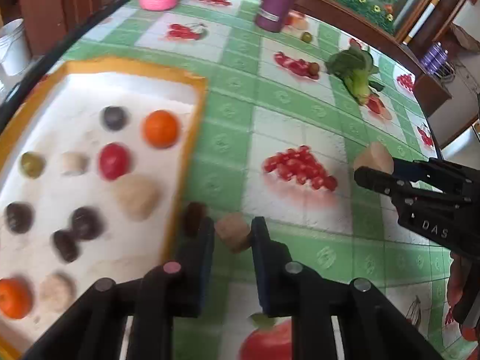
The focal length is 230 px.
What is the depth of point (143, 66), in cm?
20.6
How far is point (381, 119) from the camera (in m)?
0.359
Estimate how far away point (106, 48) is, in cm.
26.7
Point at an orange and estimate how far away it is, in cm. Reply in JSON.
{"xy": [161, 125], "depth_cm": 19.0}
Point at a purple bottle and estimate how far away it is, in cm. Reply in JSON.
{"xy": [270, 9], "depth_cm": 36.1}
